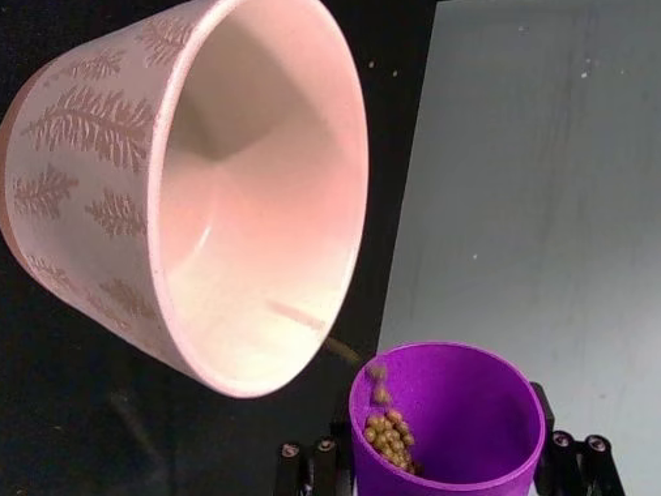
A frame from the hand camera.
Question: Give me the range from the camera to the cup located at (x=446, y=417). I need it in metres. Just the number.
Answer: 0.164

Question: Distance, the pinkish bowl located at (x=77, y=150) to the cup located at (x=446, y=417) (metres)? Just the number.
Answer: 0.130

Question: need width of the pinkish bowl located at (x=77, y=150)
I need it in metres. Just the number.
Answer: 0.134

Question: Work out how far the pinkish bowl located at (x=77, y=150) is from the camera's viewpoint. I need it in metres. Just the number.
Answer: 0.128

